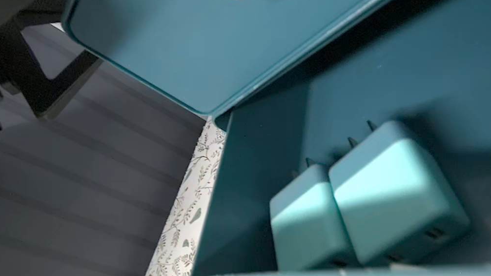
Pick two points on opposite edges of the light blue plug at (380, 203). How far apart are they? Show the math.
Actual size ~ 3.8 cm
Edges: (345, 224), (440, 169)
Size in pixels = sqrt((440 - 345)**2 + (224 - 169)**2) = 110 px
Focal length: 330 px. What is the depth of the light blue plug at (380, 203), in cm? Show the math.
Distance from the camera = focal length * actual size / size in pixels = 330 * 3.8 / 110 = 11.4 cm
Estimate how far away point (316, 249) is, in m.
0.126
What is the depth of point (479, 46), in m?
0.119
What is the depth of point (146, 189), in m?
0.609
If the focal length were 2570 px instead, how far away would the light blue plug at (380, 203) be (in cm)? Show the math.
Distance from the camera = focal length * actual size / size in pixels = 2570 * 3.8 / 110 = 88.8 cm
